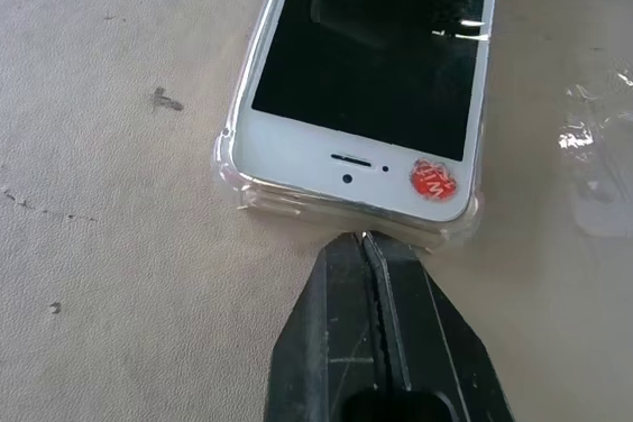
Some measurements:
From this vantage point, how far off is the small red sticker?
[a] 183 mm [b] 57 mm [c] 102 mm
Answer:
[c]
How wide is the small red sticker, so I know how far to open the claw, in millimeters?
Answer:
11 mm
